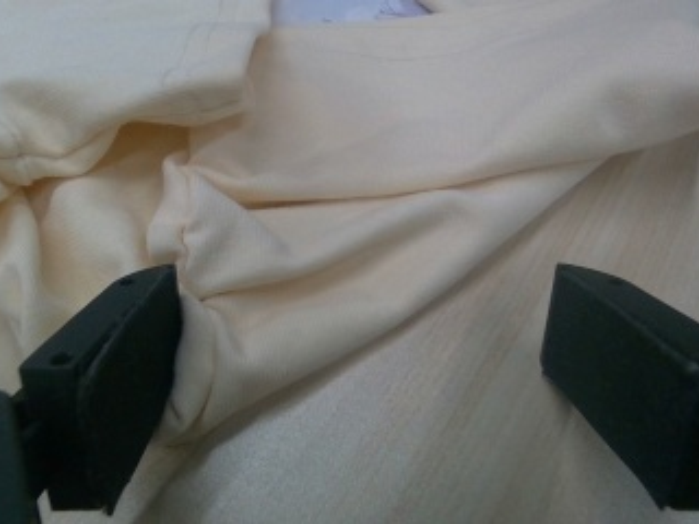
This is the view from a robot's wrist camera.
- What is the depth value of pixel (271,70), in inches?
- ~5.9 inches
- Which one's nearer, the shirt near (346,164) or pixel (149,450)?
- pixel (149,450)
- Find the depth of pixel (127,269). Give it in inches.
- ~3.4 inches
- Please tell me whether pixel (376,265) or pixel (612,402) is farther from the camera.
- pixel (376,265)
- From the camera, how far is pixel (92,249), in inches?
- ~3.6 inches
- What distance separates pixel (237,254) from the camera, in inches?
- ~3.8 inches
